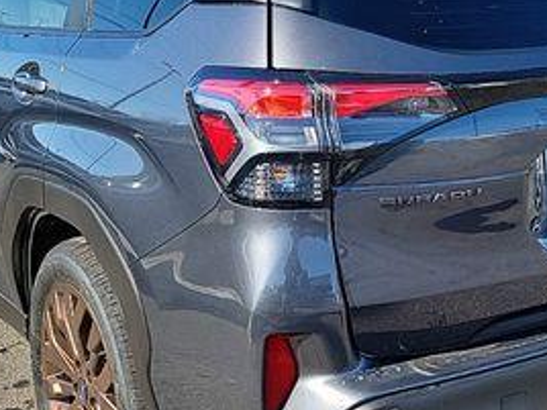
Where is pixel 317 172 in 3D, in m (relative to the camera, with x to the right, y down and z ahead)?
(0.08, -0.06, 1.91)

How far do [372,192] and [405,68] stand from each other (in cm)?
25

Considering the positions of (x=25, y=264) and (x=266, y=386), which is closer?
(x=266, y=386)

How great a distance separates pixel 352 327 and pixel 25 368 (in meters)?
2.13

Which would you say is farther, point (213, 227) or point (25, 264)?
point (25, 264)

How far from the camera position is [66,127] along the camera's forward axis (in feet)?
8.47

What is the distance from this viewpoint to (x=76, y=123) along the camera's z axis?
253 centimetres

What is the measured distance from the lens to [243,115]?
1.94m

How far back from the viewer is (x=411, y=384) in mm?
1937

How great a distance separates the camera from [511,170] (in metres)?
2.03

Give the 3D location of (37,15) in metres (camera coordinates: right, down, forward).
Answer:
(-0.69, -0.56, 2.96)

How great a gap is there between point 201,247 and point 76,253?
633 mm

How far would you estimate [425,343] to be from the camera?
203 cm

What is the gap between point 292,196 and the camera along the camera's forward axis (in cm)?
192

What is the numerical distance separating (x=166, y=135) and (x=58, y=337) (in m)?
0.90

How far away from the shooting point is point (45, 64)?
108 inches

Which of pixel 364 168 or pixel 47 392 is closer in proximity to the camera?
pixel 364 168

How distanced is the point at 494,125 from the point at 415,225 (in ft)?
0.86

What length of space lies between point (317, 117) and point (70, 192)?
87cm

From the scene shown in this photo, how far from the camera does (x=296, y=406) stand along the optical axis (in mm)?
1982

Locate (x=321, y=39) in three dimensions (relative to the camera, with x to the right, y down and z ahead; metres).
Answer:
(0.09, -0.33, 1.96)
